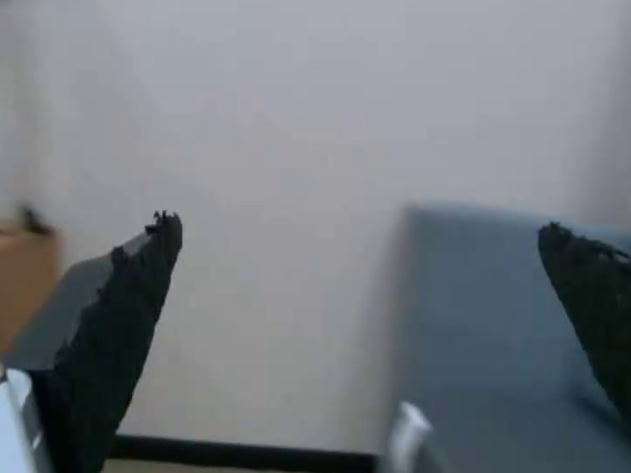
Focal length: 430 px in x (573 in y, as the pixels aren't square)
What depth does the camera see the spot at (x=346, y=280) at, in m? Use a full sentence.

The camera is separated from the spot at (x=346, y=280) by 1.095 m.

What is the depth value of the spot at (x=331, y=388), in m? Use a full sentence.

Relative to the camera, the spot at (x=331, y=388) sits at a depth of 1.119 m.

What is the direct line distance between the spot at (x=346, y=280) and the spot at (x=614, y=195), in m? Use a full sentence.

The straight-line distance between the spot at (x=346, y=280) and the spot at (x=614, y=195) is 0.736 m.

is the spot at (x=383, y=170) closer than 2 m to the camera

yes

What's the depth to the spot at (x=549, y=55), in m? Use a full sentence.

The estimated depth of the spot at (x=549, y=55) from the camera is 1.067 m.

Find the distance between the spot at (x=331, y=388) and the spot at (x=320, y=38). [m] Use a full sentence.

A straight line from the spot at (x=331, y=388) to the spot at (x=320, y=38) would be 0.665 m long.

